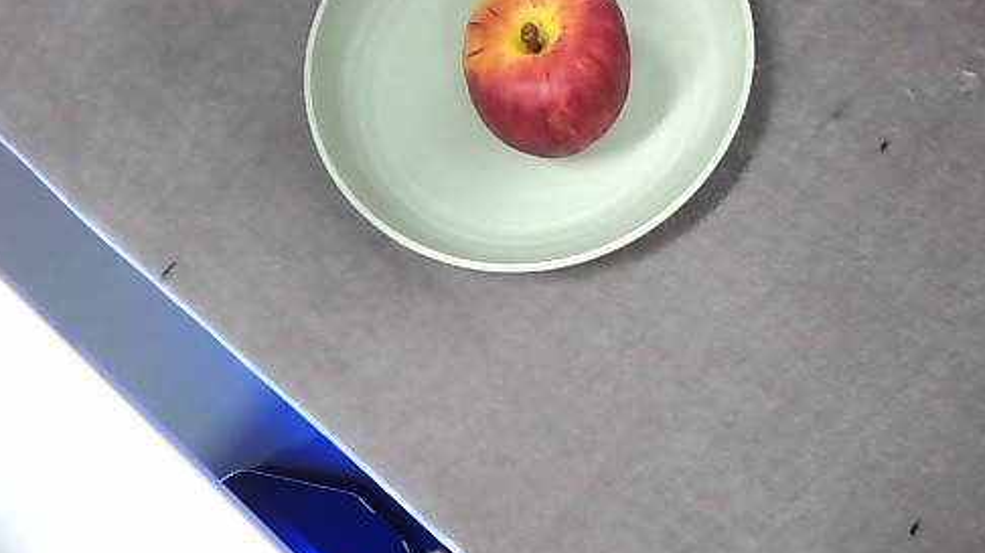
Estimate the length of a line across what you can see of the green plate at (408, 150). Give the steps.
True span: about 19.9 cm
Opposite edges: (307, 99), (746, 99)
Apparent span = 746 - 307 = 439 px
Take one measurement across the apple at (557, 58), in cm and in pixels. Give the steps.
True span: about 6.6 cm
Opposite edges: (465, 58), (629, 58)
Apparent span = 629 - 465 = 164 px
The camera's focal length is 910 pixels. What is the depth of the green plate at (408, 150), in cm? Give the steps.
Depth = focal length * true span / apparent span = 910 * 19.9 / 439 = 41.3 cm
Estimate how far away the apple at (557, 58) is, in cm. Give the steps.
Depth = focal length * true span / apparent span = 910 * 6.6 / 164 = 36.6 cm
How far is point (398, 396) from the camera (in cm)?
41.1
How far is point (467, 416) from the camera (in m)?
0.404
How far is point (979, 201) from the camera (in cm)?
38.9
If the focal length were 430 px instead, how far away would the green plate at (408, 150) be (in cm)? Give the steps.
Depth = focal length * true span / apparent span = 430 * 19.9 / 439 = 19.5 cm
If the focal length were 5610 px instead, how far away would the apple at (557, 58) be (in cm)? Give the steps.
Depth = focal length * true span / apparent span = 5610 * 6.6 / 164 = 225.8 cm
